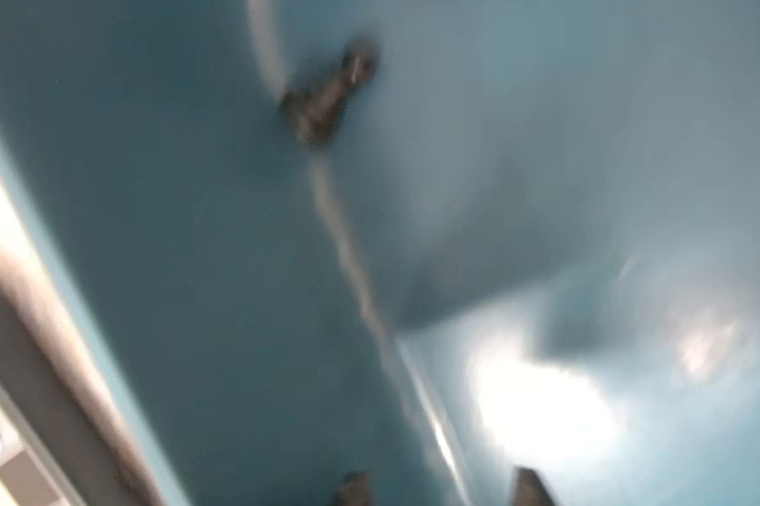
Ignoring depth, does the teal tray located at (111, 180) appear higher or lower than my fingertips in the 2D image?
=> higher
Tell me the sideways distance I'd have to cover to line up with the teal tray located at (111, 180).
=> 0.06 metres left
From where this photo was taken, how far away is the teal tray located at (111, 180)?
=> 0.08 metres
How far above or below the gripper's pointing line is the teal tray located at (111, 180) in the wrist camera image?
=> 0.06 metres up
